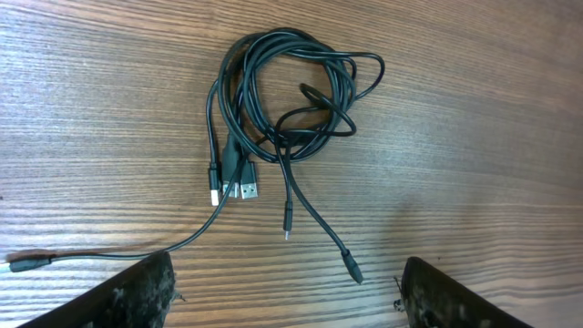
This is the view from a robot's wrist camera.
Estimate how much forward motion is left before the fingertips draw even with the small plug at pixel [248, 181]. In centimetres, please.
13.4 centimeters
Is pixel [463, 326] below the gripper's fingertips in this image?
yes
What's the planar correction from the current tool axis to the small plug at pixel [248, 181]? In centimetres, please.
3.4 centimeters left, 4.3 centimeters down
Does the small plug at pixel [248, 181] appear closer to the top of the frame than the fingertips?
yes
